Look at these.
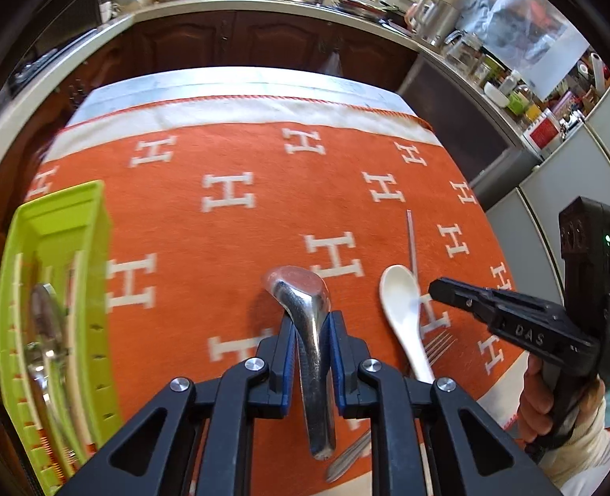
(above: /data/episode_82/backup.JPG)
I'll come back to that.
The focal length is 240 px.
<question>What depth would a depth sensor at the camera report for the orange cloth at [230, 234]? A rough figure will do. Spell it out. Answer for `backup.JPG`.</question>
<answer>Twenty centimetres</answer>
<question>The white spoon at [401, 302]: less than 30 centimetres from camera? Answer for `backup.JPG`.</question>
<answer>Yep</answer>
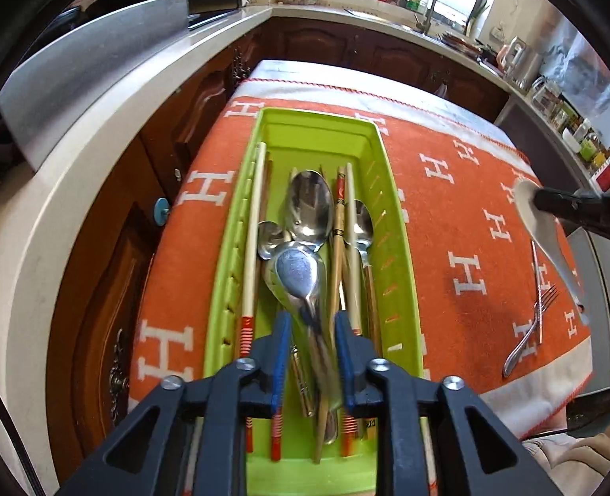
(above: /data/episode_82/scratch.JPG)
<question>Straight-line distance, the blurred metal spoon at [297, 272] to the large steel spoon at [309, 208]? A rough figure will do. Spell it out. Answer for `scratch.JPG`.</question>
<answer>Six centimetres</answer>
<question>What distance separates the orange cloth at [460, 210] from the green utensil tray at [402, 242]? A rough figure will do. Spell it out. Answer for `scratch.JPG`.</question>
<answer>Sixteen centimetres</answer>
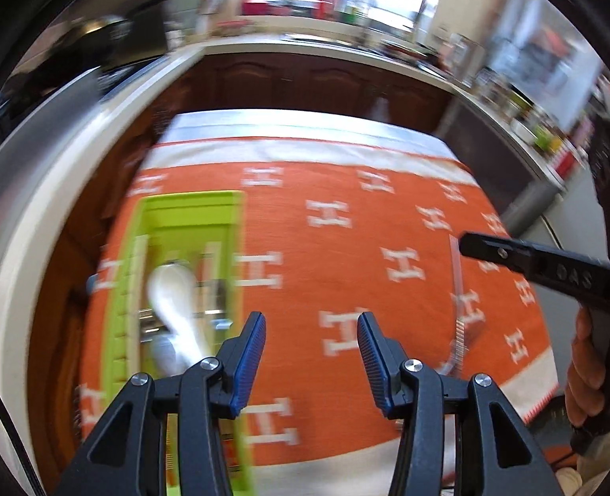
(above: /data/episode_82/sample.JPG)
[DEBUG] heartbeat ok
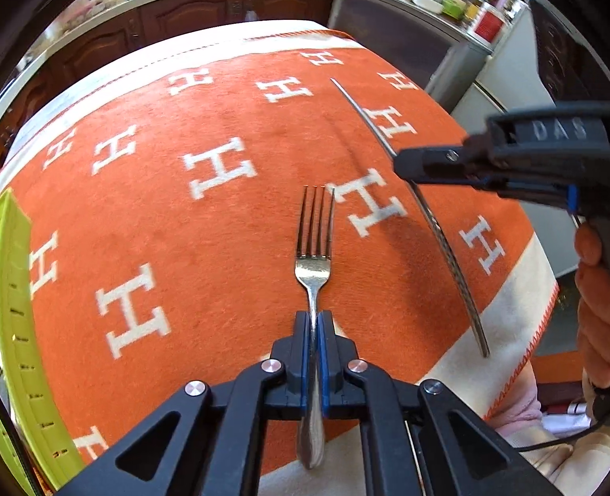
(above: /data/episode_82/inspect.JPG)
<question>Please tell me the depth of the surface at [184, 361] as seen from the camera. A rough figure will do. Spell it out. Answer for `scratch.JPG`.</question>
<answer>Fourteen centimetres</answer>
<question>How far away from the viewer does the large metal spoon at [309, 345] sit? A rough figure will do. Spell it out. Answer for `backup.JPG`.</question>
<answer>Ten centimetres</answer>
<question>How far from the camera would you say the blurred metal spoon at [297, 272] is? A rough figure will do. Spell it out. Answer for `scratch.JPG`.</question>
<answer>Fifteen centimetres</answer>
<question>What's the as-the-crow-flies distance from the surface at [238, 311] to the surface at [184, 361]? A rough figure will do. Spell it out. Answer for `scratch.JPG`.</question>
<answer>Five centimetres</answer>
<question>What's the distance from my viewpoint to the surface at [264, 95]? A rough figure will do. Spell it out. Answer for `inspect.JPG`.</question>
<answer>Twenty centimetres</answer>
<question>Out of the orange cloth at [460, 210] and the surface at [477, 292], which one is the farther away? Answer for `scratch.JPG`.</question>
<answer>The orange cloth at [460, 210]</answer>
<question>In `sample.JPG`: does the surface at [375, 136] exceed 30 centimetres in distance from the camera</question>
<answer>Yep</answer>
